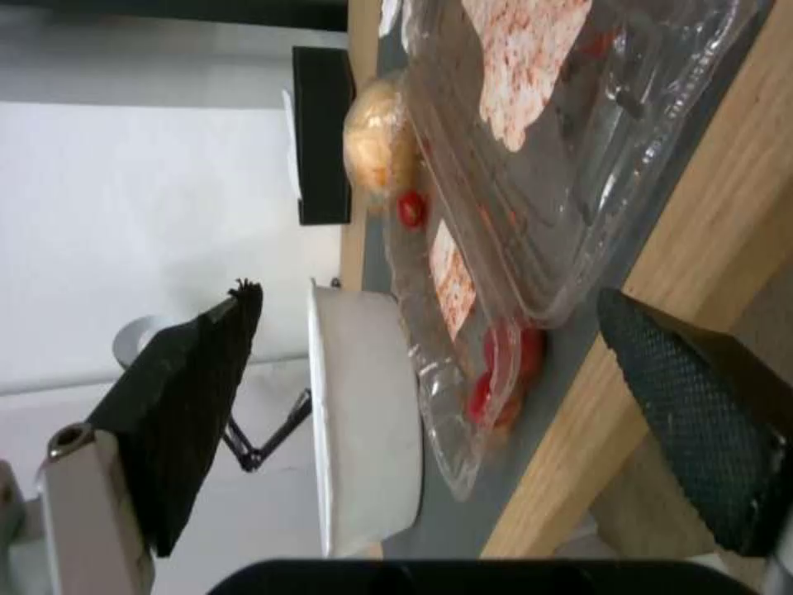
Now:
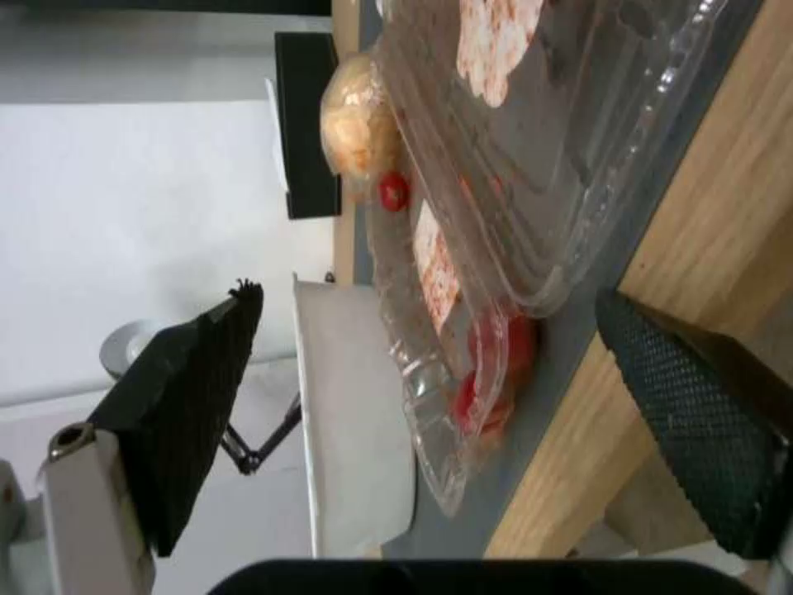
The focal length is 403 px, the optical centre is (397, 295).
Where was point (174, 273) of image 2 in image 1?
[185, 272]
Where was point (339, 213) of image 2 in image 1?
[348, 222]
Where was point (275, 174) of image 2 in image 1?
[288, 182]
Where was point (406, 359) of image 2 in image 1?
[424, 361]
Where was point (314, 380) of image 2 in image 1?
[333, 378]
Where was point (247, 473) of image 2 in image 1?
[249, 470]
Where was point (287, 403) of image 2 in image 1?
[290, 404]
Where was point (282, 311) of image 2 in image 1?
[291, 314]
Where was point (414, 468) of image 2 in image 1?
[421, 466]
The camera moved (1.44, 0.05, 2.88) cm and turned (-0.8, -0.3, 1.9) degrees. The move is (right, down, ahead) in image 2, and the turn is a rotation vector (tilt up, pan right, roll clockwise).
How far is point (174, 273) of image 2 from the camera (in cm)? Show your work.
Same point in image 1: (185, 272)
Lens distortion: small
With the camera's turn undone = (185, 272) rotated by (0.8, 0.3, -1.9) degrees = (187, 273)
Shift in x = 187 - 174 = 13 px
Pixels from centre = 187 - 397 = -210 px
Depth = (focal length * move right - pixels from centre * move ahead) / shift = (403 * 1.44 - (-210) * 2.88) / 13 = (580.32 - (-604.8)) / 13 = 1185.12 / 13 = 91.2 cm
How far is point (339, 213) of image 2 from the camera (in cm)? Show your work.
Same point in image 1: (348, 222)
Lens distortion: small, but non-square pixels can throw off triangulation
Estimated depth ~ 77.1 cm
